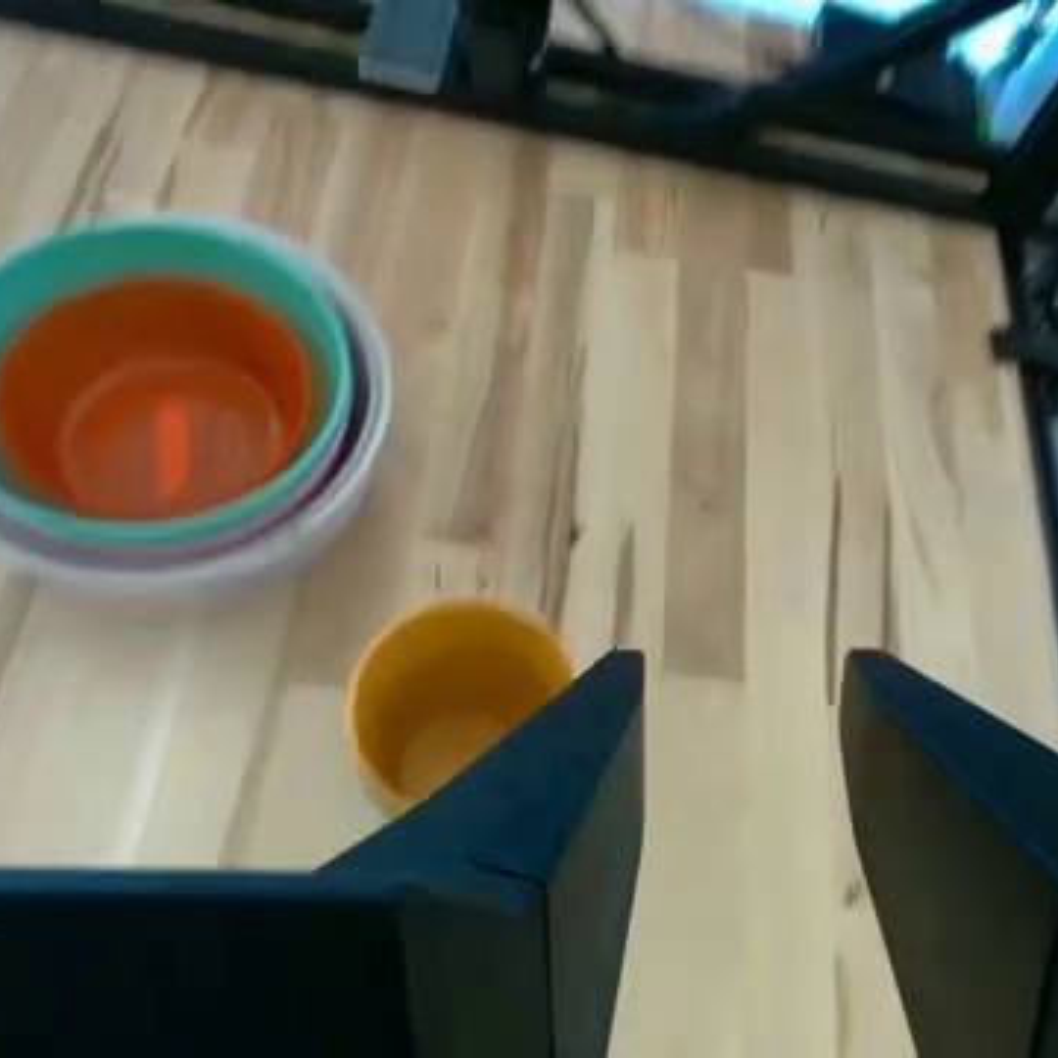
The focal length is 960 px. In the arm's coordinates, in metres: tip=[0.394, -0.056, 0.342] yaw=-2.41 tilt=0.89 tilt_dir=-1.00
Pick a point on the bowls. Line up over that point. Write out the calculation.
Bowls: pixel (145, 404)
Going straight down, the gripper lands at: (526, 986)
Gap right in the picture ≈ -0.189 m
Gap up in the picture ≈ 0.227 m
Picture right, in the arm's axes = (cos(yaw), sin(yaw)) = (cos(-2.41), sin(-2.41)) = (-0.744, -0.668)
Picture up, in the arm's axes = (-sin(yaw), cos(yaw)) = (0.668, -0.744)
Move = gap right * picture right + gap up * picture up = -0.189 * (-0.744, -0.668) + 0.227 * (0.668, -0.744) = (0.292, -0.043) m
Goal = tip + move = (0.394, -0.056) + (0.292, -0.043) = (0.686, -0.099) m
Length of the move = sqrt(0.292^2 + (-0.043)^2) = 0.295 m
Lined up before moving (within 0.02 m)? 0.295 >= 0.02, so no
